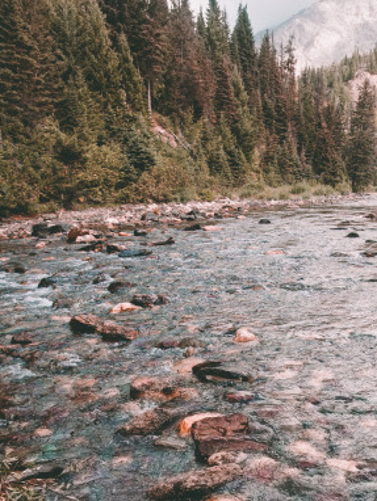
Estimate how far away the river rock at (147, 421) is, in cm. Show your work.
Endpoints: (124, 435), (172, 410)
Physical size ≈ 36.2 cm
Size in the image = sqrt((172 - 124)^2 + (435 - 410)^2) = 54 px
Focal length ≈ 440 px
Distance = focal length * physical size / size in the image = 440 * 36.2 / 54 = 295.0 cm
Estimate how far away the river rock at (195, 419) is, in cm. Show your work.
Endpoints: (179, 435), (216, 412)
Physical size ≈ 28.9 cm
Size in the image = sqrt((216 - 179)^2 + (435 - 412)^2) = 44 px
Distance = focal length * physical size / size in the image = 440 * 28.9 / 44 = 289.0 cm
